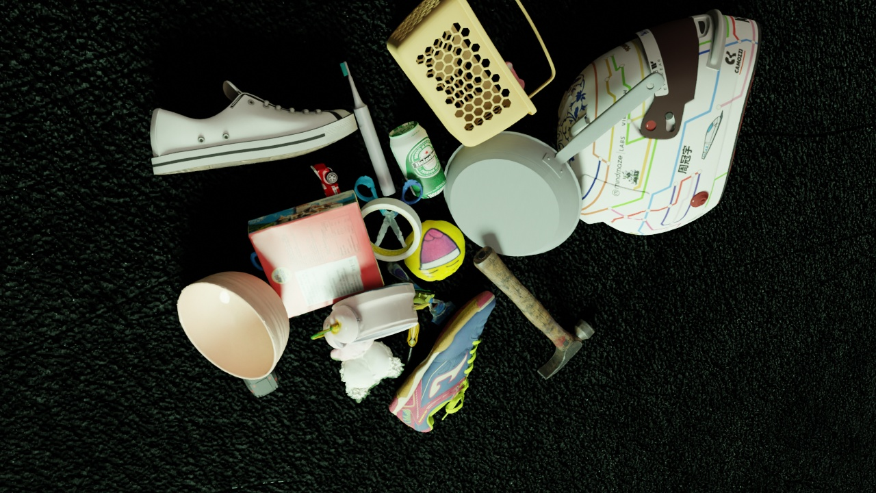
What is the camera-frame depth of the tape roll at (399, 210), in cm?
87.5
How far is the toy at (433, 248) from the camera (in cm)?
92.8
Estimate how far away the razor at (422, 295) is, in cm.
95.2
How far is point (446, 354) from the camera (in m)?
0.929
